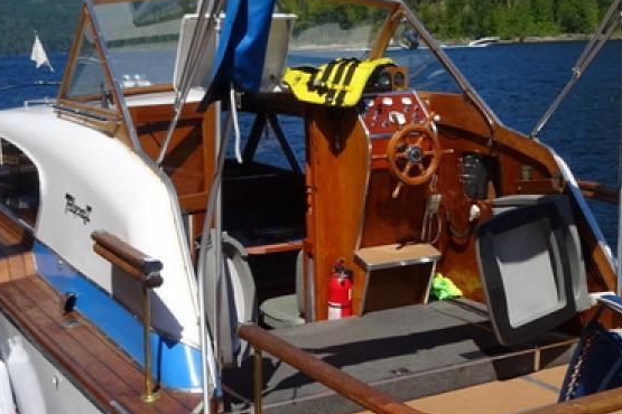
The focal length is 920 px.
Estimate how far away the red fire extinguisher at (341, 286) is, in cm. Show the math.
Edges: (340, 259), (340, 319)
True span: about 35.3 cm
Apparent span = 319 - 259 = 60 px
Distance from the camera = focal length * true span / apparent span = 920 * 35.3 / 60 = 541.3 cm
